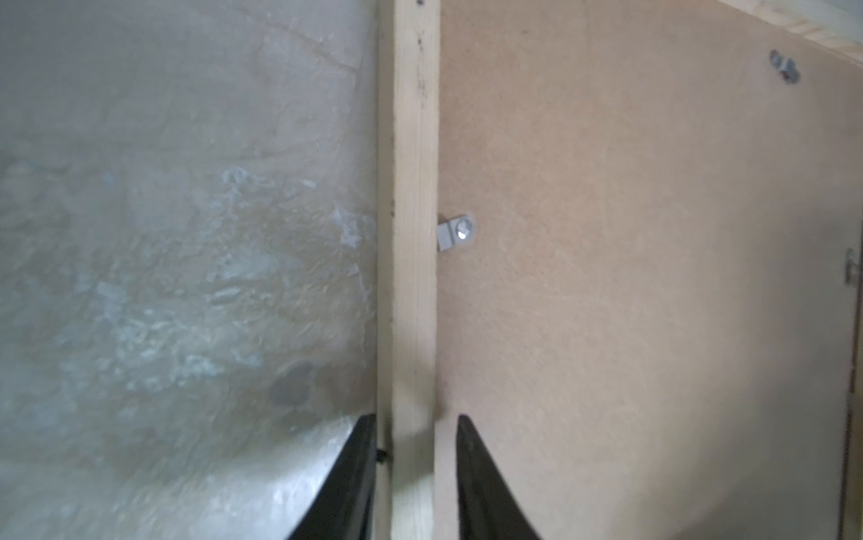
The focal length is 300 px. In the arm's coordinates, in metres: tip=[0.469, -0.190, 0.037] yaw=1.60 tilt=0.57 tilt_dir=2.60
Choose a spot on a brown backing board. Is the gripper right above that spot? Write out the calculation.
Brown backing board: at (645, 300)
Going straight down, the gripper lands at: (412, 435)
Error right in the image ≈ 0.113 m
Error up in the image ≈ 0.035 m
Image right, in the arm's axes = (cos(yaw), sin(yaw)) = (cos(1.60), sin(1.60)) = (-0.029, 1.000)
Image up, in the arm's axes = (-sin(yaw), cos(yaw)) = (-1.000, -0.029)
Move = error right × image right + error up × image up = 0.113 × (-0.029, 1.000) + 0.035 × (-1.000, -0.029) = (-0.038, 0.112) m
Goal = tip + move = (0.469, -0.190) + (-0.038, 0.112) = (0.431, -0.078) m
Distance to move = √((-0.038)² + 0.112²) = 0.118 m
Lined up (within 0.02 m)? 0.118 ≥ 0.02, so no
